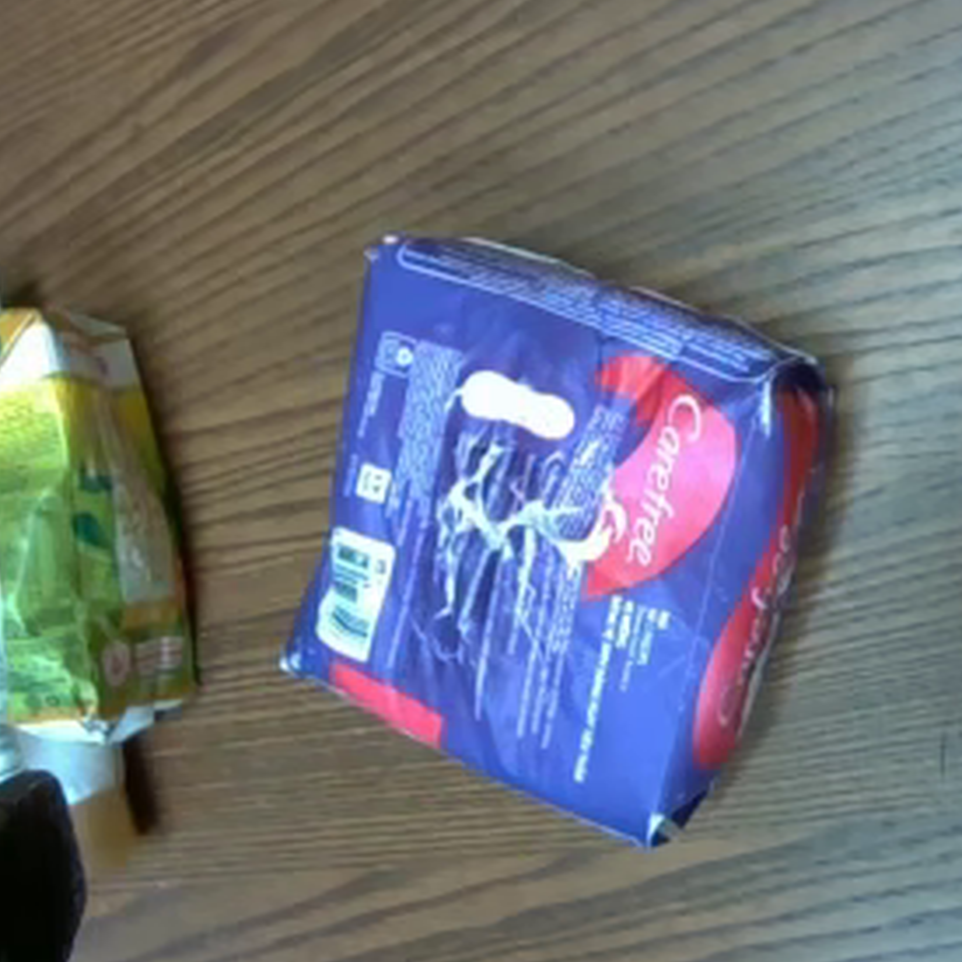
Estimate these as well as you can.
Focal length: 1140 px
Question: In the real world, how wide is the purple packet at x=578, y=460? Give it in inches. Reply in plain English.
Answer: A grasp on the purple packet at x=578, y=460 requires a jaw opening of about 4.7 in.

